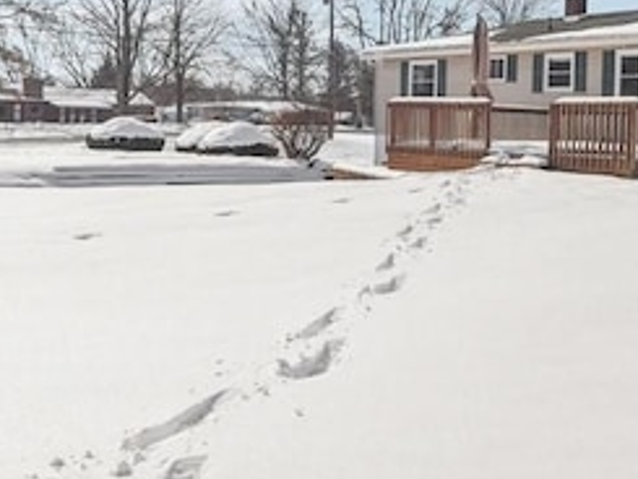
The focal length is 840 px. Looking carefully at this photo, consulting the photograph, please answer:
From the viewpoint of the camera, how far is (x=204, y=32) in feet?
140

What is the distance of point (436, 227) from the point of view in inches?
250

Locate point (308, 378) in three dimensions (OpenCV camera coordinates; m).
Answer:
(-0.02, 0.49, 3.18)

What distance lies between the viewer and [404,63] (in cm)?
2115

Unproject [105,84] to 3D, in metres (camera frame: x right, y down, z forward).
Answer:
(-14.51, -10.92, 59.45)

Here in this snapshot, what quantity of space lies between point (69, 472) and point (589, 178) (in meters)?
8.21

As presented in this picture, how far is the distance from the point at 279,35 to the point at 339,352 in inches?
1812

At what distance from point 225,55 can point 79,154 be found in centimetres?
2910

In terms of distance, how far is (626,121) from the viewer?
388 inches

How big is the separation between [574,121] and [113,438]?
29.2ft

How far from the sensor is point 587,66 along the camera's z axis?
1631 centimetres

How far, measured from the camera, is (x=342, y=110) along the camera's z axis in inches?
1973

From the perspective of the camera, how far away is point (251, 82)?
50.6 metres

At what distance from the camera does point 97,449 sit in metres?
2.70

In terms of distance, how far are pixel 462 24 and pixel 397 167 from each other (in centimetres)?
3628

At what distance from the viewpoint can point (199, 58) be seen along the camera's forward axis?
4329 cm

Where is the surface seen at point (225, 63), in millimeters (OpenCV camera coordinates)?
(-5051, -9764, 46255)

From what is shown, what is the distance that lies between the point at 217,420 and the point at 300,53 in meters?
46.3
